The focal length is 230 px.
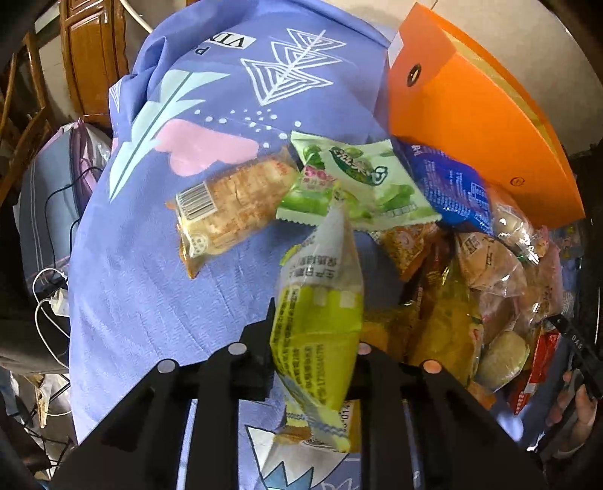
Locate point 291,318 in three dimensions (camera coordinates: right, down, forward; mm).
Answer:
(-2, 24, 77)

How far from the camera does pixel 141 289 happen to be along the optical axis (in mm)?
129

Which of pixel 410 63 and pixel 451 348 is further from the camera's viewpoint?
pixel 410 63

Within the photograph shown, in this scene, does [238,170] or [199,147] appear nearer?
[238,170]

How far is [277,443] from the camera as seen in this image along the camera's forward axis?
0.386ft

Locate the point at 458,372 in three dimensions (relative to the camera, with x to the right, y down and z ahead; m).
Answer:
(0.090, 0.070, 0.093)

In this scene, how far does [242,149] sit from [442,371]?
183 millimetres

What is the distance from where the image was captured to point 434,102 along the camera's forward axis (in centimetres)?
13.5

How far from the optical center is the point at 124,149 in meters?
0.156

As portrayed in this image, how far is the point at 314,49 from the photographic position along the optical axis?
214 millimetres

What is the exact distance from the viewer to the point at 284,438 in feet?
0.383

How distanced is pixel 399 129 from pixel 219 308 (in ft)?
0.694

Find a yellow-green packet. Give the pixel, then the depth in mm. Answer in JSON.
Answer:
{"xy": [319, 309], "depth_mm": 77}

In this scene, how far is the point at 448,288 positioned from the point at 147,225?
0.712ft

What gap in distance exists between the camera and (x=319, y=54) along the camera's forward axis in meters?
0.212

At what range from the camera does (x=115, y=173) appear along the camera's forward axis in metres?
0.149

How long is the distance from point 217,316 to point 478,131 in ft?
0.836

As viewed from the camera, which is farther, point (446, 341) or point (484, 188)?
point (484, 188)
